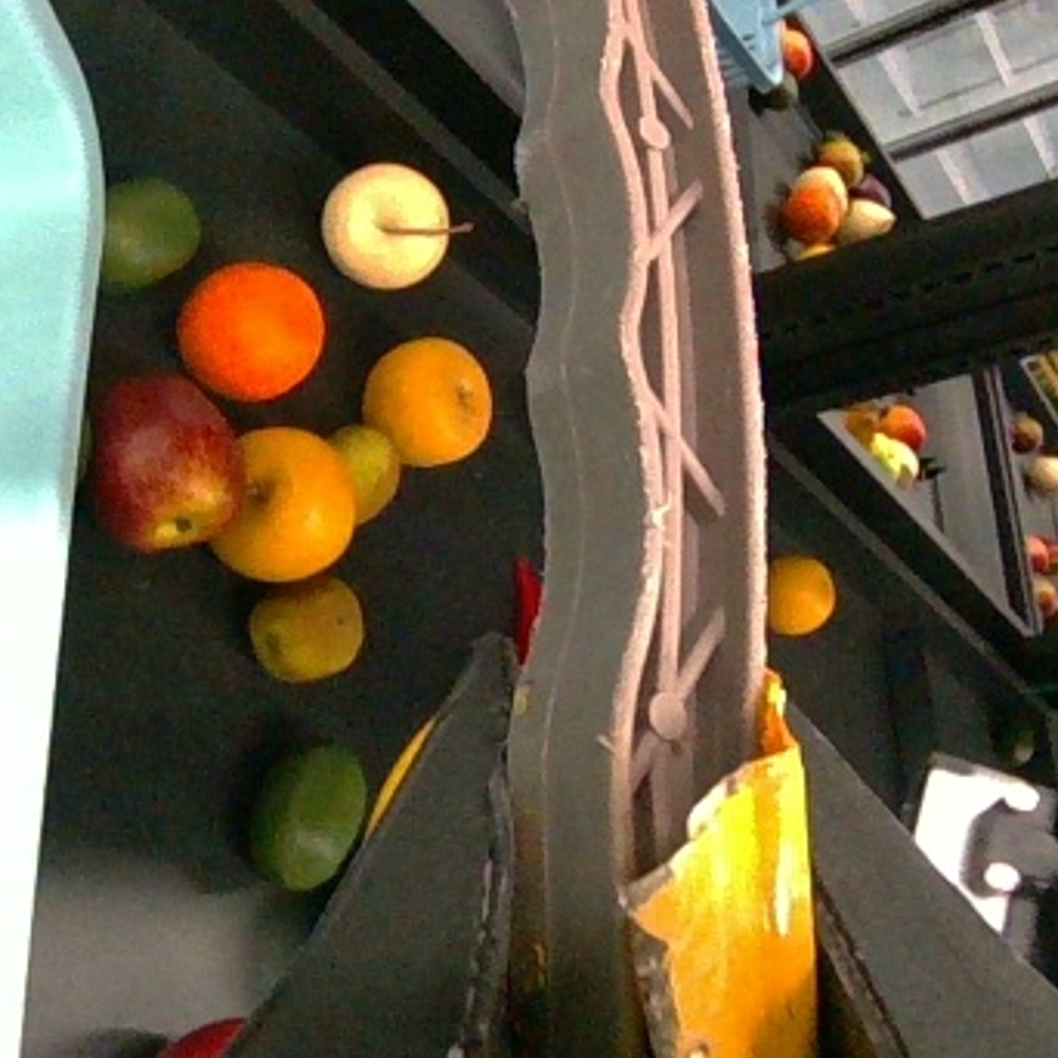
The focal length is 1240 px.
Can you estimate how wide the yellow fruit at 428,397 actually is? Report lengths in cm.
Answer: 8.5 cm
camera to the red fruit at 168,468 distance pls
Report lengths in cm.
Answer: 58.6 cm
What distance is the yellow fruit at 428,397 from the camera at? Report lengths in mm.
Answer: 790 mm
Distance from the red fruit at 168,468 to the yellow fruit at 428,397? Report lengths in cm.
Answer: 23.5 cm
